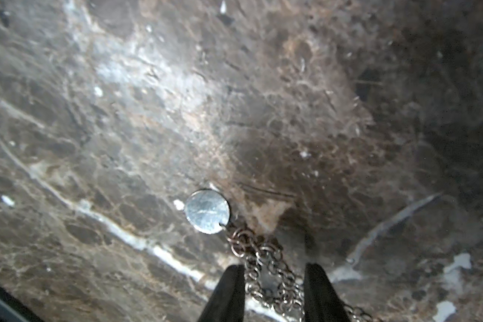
Check whether the width of the round silvery disc at (x=208, y=211) is under 3 centimeters. Write 1 for yes and 0 for no.
Answer: 1
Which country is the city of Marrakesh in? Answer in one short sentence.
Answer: Marrakesh is in Morocco.
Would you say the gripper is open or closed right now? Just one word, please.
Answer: Open
Depth to the round silvery disc at (x=208, y=211), please. A rough figure will do.
Answer: 10 centimeters
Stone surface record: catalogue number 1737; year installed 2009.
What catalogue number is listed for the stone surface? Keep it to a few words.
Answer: Catalogue number 1737
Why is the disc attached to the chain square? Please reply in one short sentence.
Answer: The disc attached to the chain is actually round, not square.
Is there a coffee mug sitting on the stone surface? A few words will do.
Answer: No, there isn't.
